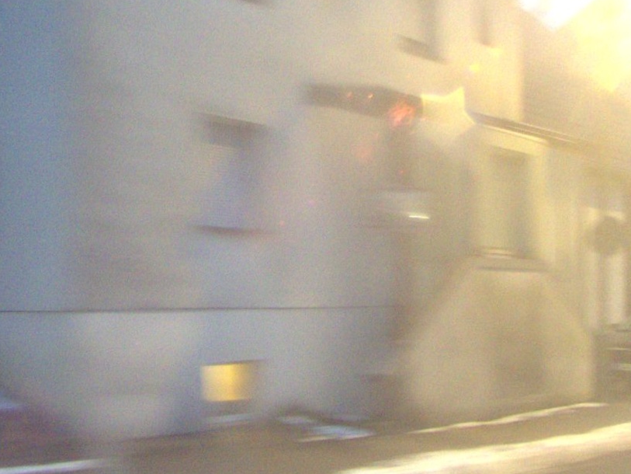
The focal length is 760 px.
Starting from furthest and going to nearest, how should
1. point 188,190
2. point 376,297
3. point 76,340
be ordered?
point 376,297, point 188,190, point 76,340

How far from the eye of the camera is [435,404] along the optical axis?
9.36 m

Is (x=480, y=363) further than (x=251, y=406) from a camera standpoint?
Yes

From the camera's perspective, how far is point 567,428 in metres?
8.93

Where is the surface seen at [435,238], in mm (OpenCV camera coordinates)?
(1399, 32, 9495)

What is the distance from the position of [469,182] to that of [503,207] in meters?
1.39

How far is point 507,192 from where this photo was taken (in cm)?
1130

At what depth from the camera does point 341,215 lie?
894 cm

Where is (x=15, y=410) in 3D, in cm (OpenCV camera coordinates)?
(-320, 177, 771)

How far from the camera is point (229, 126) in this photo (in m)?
9.24

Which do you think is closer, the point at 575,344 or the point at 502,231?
the point at 502,231

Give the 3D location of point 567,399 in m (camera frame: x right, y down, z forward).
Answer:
(3.58, 2.28, 11.65)

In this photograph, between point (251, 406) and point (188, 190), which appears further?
point (251, 406)

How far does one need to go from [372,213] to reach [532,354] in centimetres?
356

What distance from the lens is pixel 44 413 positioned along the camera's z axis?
7483 millimetres

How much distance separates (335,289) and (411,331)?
141 cm

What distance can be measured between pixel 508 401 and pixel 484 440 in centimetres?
244

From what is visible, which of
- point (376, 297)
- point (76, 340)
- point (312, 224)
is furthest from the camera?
point (376, 297)

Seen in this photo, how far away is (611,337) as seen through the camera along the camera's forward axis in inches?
535

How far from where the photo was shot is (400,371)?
883 cm

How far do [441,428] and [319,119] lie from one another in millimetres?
4007

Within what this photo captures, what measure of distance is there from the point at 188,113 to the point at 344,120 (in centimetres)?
264

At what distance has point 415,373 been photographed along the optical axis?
902 centimetres
